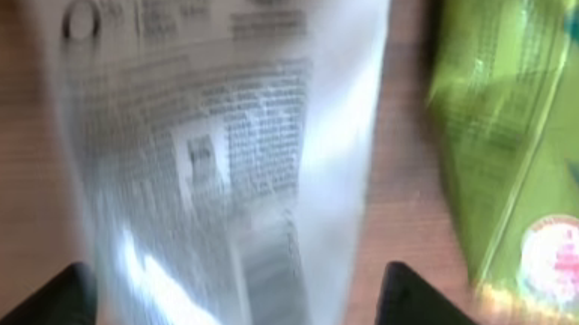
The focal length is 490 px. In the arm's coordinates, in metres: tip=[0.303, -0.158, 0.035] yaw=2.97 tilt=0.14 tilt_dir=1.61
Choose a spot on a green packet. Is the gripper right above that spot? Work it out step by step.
Green packet: at (569, 88)
Where the gripper would land: (222, 153)
Offset right in the image: about 0.059 m
Offset up in the image: about 0.040 m
Image right, in the arm's axes = (cos(yaw), sin(yaw)) = (cos(2.97), sin(2.97)) = (-0.985, 0.171)
Image up, in the arm's axes = (-sin(yaw), cos(yaw)) = (-0.171, -0.985)
Move = offset right * image right + offset up * image up = 0.059 * (-0.985, 0.171) + 0.040 * (-0.171, -0.985) = (-0.065, -0.029) m
New position = tip + move = (0.303, -0.158) + (-0.065, -0.029) = (0.238, -0.187) m
Distance to move = sqrt((-0.065)^2 + (-0.029)^2) = 0.071 m
Lined up (within 0.02 m)? 0.071 >= 0.02, so no
